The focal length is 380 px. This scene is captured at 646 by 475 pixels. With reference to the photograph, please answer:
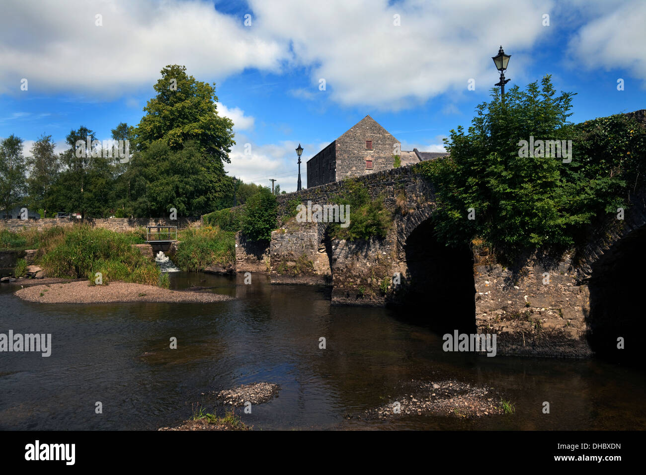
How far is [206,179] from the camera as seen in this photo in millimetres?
37688

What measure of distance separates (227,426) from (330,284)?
14.9 meters

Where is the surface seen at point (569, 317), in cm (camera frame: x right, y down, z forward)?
(557, 180, 858)

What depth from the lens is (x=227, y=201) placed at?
49.5 meters

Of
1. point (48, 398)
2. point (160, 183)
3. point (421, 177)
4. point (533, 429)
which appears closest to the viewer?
point (533, 429)

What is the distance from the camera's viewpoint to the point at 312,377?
8.20 metres

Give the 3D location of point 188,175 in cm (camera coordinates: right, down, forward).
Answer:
(-1303, -597, 3669)

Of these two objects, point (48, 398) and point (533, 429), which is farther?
point (48, 398)

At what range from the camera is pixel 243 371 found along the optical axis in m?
8.52

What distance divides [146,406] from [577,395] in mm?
7930

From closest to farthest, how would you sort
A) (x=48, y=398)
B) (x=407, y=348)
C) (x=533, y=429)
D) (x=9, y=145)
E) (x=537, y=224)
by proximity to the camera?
(x=533, y=429), (x=48, y=398), (x=537, y=224), (x=407, y=348), (x=9, y=145)

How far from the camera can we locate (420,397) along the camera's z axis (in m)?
7.16

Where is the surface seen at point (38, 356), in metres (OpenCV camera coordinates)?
(-7.09, 2.95, 9.45)

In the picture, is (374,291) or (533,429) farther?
(374,291)

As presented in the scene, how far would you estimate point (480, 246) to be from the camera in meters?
9.58

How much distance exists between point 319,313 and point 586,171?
9.56 metres

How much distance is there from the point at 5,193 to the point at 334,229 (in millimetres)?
47320

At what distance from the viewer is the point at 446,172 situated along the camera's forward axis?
1096 centimetres

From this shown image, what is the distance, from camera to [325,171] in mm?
41656

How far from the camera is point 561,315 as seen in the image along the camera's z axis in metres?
8.64

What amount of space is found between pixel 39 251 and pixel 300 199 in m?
16.1

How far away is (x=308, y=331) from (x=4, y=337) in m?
8.73

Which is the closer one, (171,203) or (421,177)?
(421,177)
